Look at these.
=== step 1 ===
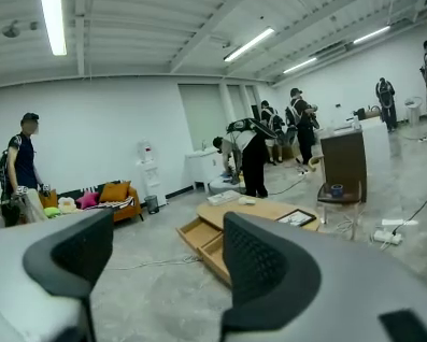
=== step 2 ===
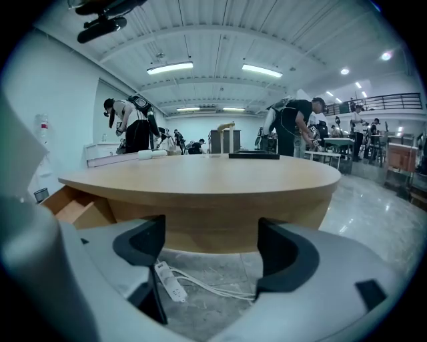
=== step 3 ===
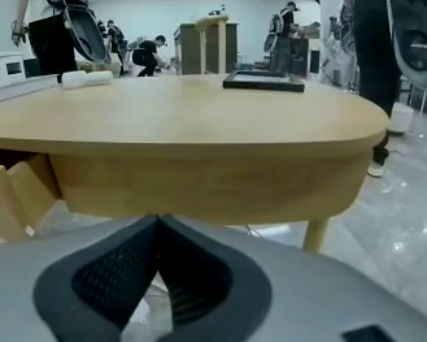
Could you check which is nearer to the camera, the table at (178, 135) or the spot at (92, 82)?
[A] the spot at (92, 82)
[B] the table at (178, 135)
[B]
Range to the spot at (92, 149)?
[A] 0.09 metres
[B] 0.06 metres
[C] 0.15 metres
[C]
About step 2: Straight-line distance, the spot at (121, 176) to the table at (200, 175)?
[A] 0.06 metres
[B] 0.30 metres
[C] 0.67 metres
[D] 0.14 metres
[D]
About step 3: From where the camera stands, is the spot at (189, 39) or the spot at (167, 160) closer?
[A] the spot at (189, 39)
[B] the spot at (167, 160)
[B]
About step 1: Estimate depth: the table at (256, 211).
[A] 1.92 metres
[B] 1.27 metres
[B]
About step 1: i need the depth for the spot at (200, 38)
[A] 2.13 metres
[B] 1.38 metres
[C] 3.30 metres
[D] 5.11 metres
[A]
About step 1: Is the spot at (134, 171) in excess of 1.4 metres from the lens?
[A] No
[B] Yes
[B]
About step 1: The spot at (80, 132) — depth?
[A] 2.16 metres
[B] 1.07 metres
[A]
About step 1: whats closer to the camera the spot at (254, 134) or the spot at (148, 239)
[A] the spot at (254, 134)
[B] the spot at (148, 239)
[B]
